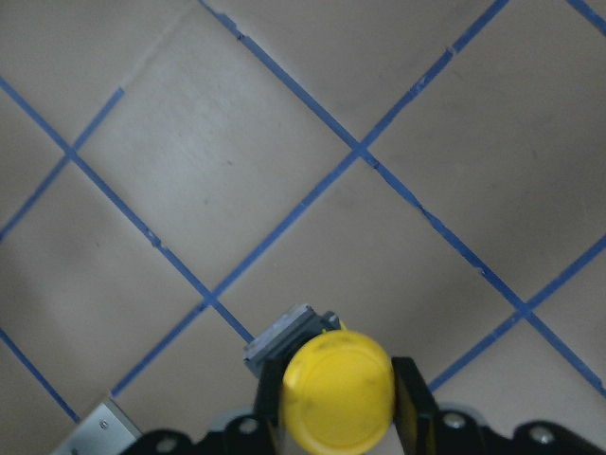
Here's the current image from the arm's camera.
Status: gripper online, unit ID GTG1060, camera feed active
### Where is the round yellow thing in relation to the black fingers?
The round yellow thing is between the two black gripper fingers.

### Estimate the distance between the camera and the point at <254, 359>.
The point at <254, 359> sits about 18.4 cm away.

### Between the point at <310, 71> and the yellow cap at <338, 386>, how far is it?
Approximately 39.2 cm.

### For this image, determine the depth of the point at <95, 322>.
Roughly 54.4 cm.

### camera to the yellow cap at <338, 386> distance pls
That's 14.4 cm.

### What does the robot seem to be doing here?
Gripping a round yellow object

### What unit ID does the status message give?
GTG1060

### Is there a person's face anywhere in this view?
No, there is no face in view.

